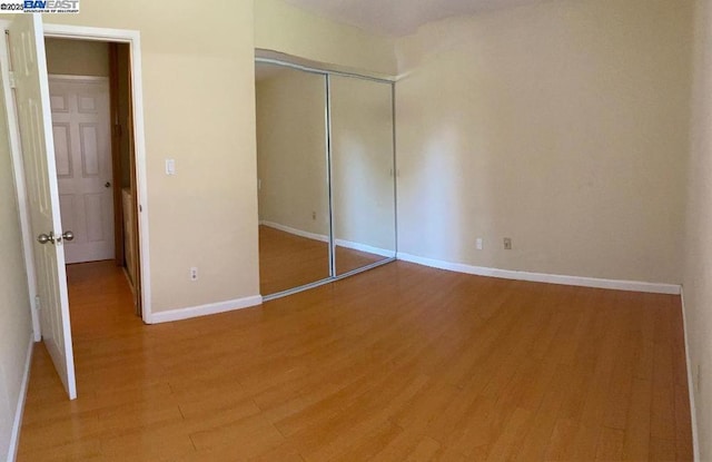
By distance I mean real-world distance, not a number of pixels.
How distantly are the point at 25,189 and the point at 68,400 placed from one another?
1585mm

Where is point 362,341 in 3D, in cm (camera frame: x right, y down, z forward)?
(4, 79, 349)

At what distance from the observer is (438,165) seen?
5.54 metres

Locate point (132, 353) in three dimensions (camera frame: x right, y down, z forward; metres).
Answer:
(-1.51, 0.83, 3.29)

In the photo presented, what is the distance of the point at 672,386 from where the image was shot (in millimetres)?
2727

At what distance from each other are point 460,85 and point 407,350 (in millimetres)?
3165

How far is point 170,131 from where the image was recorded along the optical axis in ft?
12.3

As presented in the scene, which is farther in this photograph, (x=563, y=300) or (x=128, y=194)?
(x=128, y=194)

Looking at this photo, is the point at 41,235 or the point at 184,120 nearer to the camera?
the point at 41,235

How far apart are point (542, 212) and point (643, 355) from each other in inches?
78.9

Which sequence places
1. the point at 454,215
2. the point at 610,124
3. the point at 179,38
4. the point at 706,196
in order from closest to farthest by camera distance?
the point at 706,196 → the point at 179,38 → the point at 610,124 → the point at 454,215

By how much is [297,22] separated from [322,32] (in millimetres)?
328

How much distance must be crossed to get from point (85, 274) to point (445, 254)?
410 cm

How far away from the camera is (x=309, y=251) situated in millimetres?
5133

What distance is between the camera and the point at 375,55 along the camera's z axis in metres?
5.41

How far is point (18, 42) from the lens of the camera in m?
2.84

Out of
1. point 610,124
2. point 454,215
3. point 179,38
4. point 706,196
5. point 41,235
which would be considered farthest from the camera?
point 454,215

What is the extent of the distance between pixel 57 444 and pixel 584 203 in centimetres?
448

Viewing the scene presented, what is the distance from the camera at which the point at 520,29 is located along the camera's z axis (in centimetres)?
479

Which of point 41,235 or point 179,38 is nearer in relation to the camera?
point 41,235

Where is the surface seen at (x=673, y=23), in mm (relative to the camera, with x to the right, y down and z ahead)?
(2684, -1748, 4105)

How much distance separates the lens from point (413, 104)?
5699mm

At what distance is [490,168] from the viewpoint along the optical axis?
5148mm
